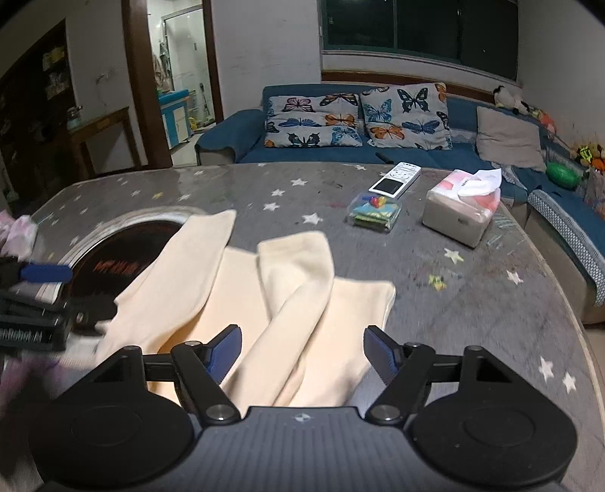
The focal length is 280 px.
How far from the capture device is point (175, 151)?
2964 mm

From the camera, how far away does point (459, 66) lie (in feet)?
5.91

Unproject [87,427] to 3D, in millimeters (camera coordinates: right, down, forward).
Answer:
(-46, 35, 39)

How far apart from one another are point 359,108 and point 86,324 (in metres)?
1.92

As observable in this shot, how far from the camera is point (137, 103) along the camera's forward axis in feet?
6.27

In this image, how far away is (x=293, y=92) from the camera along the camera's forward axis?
1695mm

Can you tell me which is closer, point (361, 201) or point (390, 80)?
point (361, 201)

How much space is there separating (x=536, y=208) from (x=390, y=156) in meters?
0.91

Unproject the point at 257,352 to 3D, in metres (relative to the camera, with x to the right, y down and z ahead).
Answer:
(-0.032, 0.063, 0.190)

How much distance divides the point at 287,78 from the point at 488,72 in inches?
78.69

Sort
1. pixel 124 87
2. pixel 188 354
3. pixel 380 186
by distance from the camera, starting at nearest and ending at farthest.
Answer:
1. pixel 188 354
2. pixel 380 186
3. pixel 124 87

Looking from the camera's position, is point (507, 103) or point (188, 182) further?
point (507, 103)

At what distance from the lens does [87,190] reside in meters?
0.59

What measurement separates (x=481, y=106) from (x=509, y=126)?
25.1cm

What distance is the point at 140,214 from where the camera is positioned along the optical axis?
44.1cm

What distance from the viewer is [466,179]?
0.34 m

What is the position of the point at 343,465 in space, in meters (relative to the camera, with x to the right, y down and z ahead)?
(0.007, 0.036, 0.040)

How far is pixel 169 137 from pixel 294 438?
3463mm

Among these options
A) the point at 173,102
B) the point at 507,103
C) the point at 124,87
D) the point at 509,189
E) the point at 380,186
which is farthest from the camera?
the point at 173,102

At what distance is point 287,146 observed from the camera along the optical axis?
157.7 centimetres

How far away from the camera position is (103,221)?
44.0 cm

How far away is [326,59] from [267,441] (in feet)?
8.28

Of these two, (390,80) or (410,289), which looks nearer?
(410,289)
